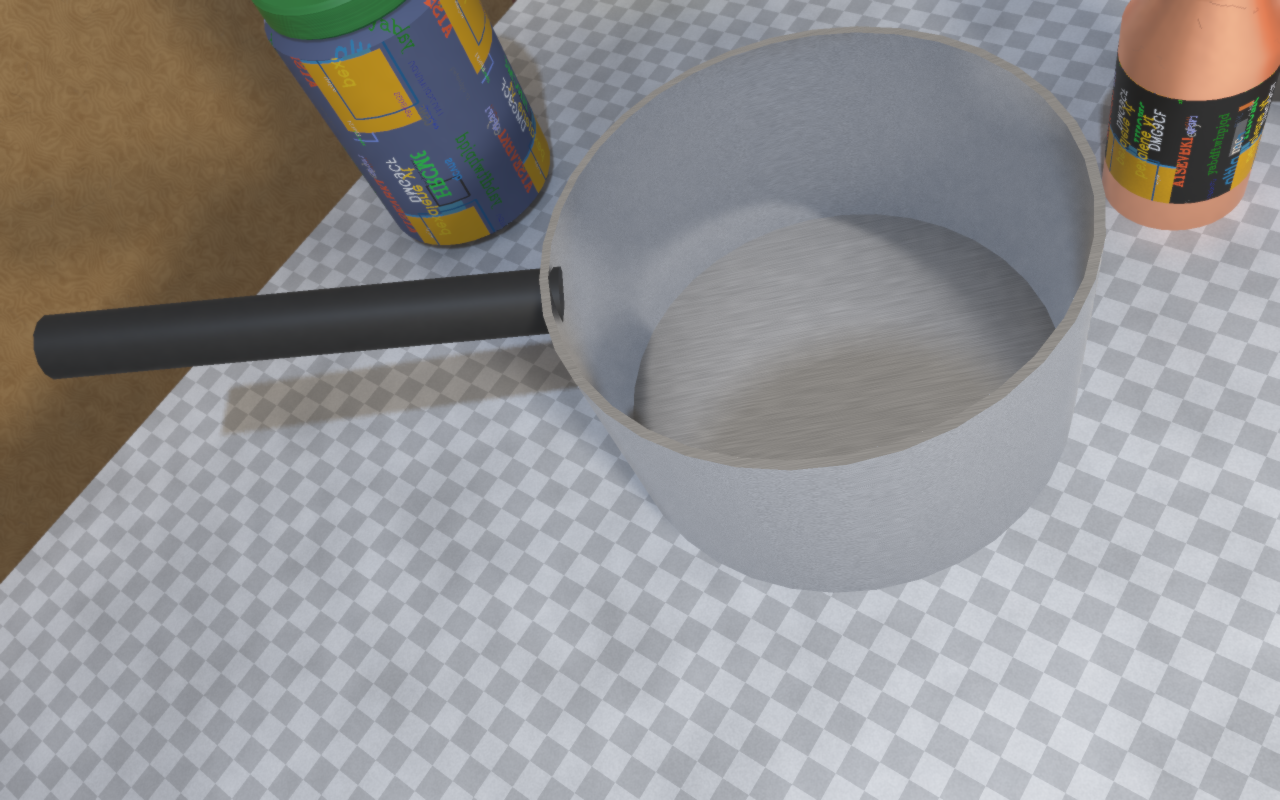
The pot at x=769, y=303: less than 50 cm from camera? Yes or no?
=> Yes.
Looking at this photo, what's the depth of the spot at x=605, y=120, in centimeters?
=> That's 51.5 cm.
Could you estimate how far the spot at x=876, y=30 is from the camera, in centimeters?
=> About 36.1 cm from the camera.
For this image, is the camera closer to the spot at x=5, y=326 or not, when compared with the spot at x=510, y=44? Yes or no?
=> No.
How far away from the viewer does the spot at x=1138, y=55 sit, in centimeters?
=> Its depth is about 35.0 cm.
